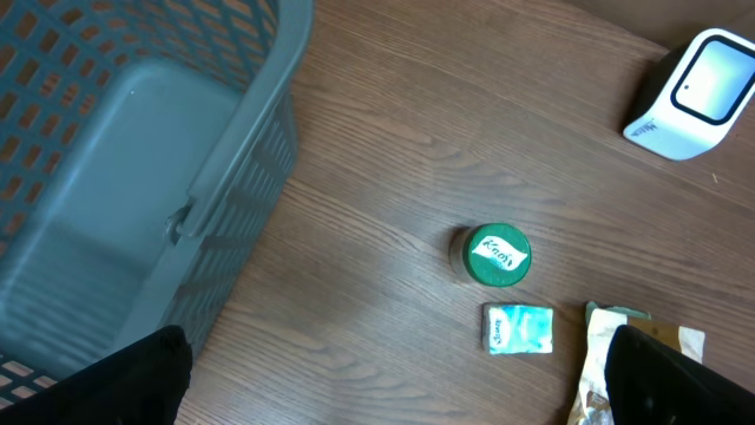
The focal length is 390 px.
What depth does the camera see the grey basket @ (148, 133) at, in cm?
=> Close to 45 cm.
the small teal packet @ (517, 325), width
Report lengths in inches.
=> I'd put it at 2 in.
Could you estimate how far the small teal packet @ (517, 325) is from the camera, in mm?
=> Roughly 435 mm from the viewpoint.
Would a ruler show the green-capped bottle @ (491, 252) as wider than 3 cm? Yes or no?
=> Yes.
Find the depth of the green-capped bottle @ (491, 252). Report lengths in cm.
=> Close to 39 cm.
